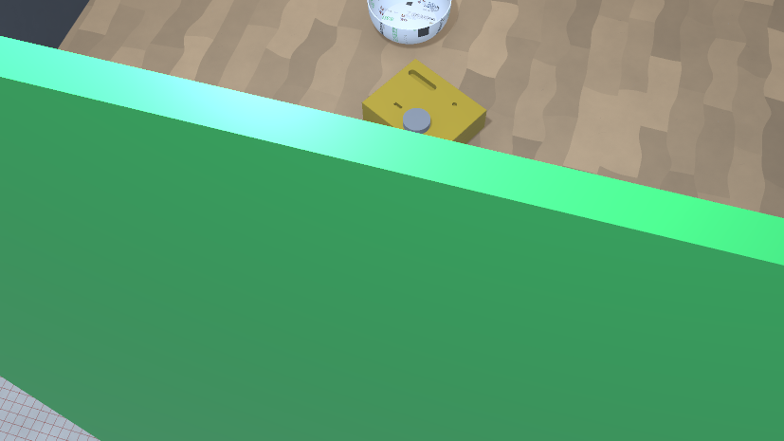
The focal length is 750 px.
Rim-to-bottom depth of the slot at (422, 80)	0.3 in
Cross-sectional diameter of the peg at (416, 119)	1.3 in
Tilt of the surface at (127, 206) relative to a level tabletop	90 degrees
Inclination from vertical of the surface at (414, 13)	90 degrees
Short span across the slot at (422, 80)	0.4 in
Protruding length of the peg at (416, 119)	0.3 in
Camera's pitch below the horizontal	61 degrees
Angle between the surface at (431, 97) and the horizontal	0 degrees
